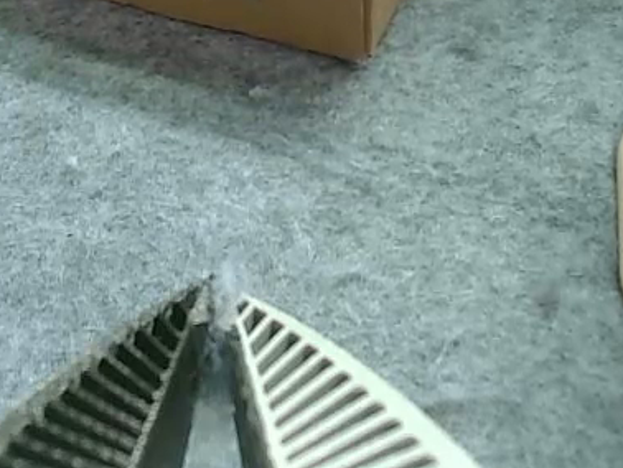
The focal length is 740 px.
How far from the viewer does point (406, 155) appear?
22.2 centimetres

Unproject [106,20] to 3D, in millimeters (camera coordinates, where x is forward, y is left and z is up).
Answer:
(261, 74, 77)

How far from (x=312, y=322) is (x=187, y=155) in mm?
68

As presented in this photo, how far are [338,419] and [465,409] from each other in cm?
9.3

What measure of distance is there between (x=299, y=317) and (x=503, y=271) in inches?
2.15

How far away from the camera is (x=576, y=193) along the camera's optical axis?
21.2 cm

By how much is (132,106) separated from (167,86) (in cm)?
1.3

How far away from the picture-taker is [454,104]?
23.0 cm

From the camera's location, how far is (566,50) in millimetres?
238

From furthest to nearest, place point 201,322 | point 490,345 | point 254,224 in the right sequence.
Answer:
point 254,224
point 490,345
point 201,322

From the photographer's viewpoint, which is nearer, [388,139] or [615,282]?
[615,282]

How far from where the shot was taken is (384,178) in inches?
8.61

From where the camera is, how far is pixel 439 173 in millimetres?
218

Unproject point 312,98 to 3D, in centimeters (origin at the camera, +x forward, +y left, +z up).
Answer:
(23.6, 0.0, 4.3)

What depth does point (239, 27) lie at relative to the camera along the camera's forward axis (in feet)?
0.810

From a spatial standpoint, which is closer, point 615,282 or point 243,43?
point 615,282

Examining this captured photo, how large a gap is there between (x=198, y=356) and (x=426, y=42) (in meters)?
0.155

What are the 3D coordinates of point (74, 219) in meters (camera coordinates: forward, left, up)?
(0.219, 0.071, 0.004)

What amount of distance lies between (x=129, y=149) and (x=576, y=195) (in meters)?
0.132

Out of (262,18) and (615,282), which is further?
(262,18)

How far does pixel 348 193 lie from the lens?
0.217 m

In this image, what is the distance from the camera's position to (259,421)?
101 millimetres

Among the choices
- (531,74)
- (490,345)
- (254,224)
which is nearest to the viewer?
(490,345)
